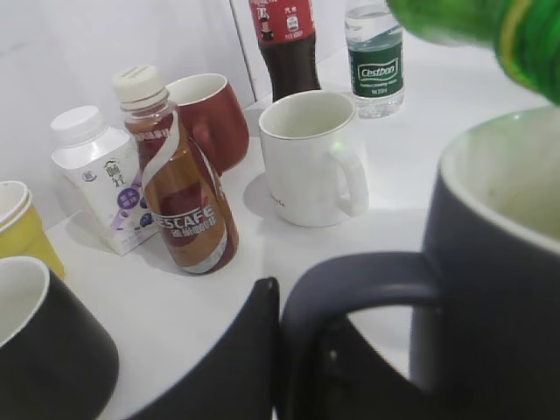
> camera to the Nescafe bottle at <179, 188> distance pls
Answer in meters. Answer in JSON.
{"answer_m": 0.302}
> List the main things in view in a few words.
Several mugs, a yellow cup, a white carton, and coffee, cola and water bottles
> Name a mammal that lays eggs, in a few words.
The platypus
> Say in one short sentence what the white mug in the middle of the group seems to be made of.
It seems to be made of glazed ceramic.
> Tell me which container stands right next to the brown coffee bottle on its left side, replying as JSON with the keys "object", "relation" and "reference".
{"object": "white carton with a white cap", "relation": "next to", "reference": "brown coffee bottle"}
